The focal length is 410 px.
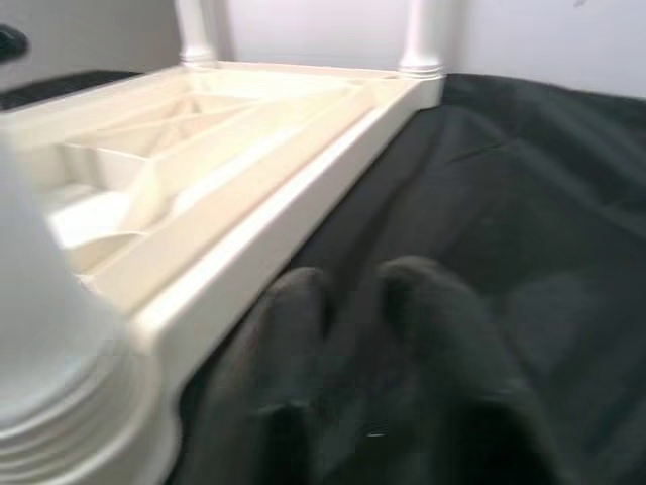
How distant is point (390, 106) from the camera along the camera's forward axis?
1.219 feet

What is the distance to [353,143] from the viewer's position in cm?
29.6

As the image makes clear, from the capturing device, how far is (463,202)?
287mm

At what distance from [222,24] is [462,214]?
54.9 centimetres

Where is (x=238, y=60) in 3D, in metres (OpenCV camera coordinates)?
(-0.136, -0.287, 0.657)

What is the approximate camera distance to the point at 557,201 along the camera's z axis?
0.292 m

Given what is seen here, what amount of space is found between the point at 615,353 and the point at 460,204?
134 millimetres

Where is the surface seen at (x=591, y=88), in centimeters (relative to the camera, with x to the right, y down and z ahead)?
(30.1, -16.7, 45.3)

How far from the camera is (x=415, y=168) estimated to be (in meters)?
0.333

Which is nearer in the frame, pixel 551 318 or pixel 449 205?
pixel 551 318

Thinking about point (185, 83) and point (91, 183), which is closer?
point (91, 183)

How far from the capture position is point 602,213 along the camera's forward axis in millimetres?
282

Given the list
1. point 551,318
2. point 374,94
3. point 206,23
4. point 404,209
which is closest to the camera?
point 551,318

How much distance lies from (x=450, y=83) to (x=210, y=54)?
13.12 inches

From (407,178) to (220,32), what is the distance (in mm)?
491

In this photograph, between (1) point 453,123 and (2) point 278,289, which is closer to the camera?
(2) point 278,289

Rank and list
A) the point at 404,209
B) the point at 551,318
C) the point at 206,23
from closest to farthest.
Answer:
the point at 551,318 → the point at 404,209 → the point at 206,23

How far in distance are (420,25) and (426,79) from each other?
0.197ft

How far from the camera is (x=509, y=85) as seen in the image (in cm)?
46.7

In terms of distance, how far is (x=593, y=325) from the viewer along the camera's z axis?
7.55 inches

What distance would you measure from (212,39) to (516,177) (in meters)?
0.464

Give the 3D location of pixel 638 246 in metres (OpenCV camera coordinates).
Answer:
(0.195, 0.005, 0.251)

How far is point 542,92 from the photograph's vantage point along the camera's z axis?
44.9 centimetres
